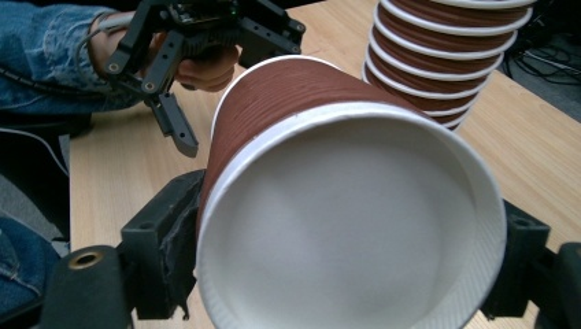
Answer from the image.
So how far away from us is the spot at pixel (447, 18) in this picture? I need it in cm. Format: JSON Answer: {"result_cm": 15.7}
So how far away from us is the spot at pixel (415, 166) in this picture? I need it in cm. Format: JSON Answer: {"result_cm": 6.4}
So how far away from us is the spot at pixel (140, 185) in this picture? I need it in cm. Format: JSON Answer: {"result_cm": 32.6}
